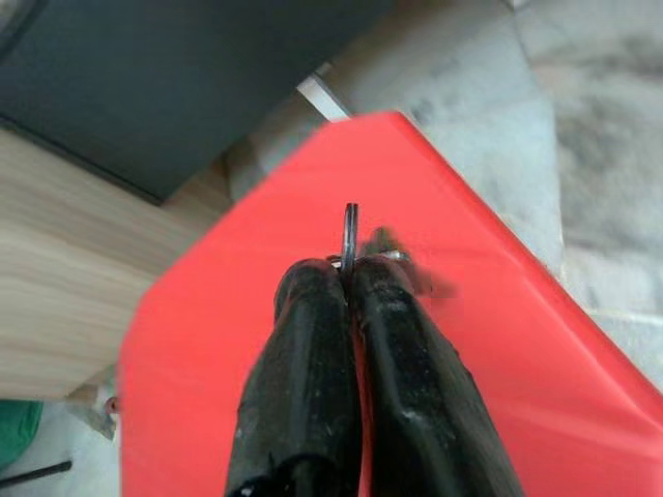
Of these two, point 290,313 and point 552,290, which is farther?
point 552,290

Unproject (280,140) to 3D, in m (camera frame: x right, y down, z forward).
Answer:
(-0.113, -0.237, 0.951)

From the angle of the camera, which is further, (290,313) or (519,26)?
(519,26)

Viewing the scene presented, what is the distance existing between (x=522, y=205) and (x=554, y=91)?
20.5cm

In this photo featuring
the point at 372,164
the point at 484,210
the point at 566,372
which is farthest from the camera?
the point at 372,164

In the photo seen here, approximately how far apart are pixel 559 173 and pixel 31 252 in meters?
0.817

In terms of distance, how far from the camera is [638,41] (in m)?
0.624

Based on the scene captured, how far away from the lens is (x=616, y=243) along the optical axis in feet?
1.812

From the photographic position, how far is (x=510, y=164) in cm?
68.4

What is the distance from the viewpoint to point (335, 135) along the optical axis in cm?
24.6

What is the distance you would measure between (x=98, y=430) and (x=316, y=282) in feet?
4.201

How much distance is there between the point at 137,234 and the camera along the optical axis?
0.735m

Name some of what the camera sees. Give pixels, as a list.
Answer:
- key ring (352,235)

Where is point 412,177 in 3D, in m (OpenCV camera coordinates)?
(0.039, -0.031, 0.196)

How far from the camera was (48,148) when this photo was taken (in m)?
0.662

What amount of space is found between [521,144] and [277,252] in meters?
0.592

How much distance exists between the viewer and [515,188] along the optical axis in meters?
0.663

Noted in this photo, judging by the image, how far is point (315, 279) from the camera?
77mm
